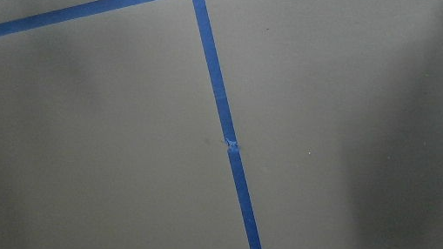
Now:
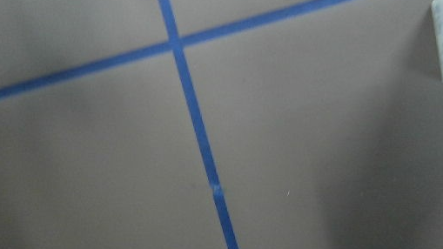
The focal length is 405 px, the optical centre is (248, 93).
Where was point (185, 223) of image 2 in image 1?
[197, 180]
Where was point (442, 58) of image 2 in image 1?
out of view
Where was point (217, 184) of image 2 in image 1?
[233, 140]
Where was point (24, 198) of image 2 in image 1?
[22, 147]
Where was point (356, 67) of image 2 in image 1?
[392, 19]
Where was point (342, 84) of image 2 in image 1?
[376, 38]
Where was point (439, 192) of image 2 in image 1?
out of view
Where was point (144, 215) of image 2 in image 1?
[152, 170]
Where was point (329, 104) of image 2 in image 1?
[360, 59]
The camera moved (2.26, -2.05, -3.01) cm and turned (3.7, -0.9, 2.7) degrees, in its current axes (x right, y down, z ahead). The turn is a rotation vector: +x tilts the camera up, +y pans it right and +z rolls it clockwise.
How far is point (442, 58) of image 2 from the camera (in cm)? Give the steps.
Same point in image 1: out of view, so can't triangulate
Depth by eye ≈ 34.1 cm
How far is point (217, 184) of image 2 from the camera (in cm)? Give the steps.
Same point in image 1: (233, 140)
Lens distortion: small
Without the rotation = (233, 140) rotated by (-3.7, 0.9, -2.7) degrees = (242, 167)
Disparity in x = 242 - 217 = 25 px
Pixels from centre = 242 - 248 = -6 px
Depth = (focal length * move right - pixels from centre * move ahead) / disparity = (405 * 2.26 - (-6) * (-3.01)) / 25 = (915.3 - 18.06) / 25 = 897.24 / 25 = 35.9 cm
